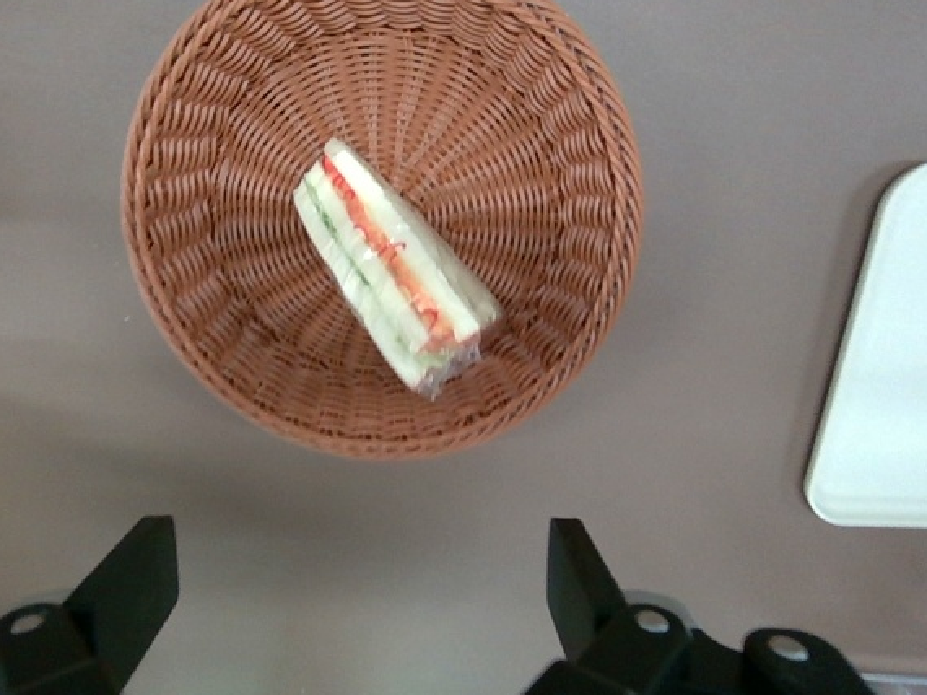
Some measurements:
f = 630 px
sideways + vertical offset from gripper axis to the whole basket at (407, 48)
0.4 inches right, 6.9 inches up.
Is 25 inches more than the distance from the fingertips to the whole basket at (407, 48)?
Yes.
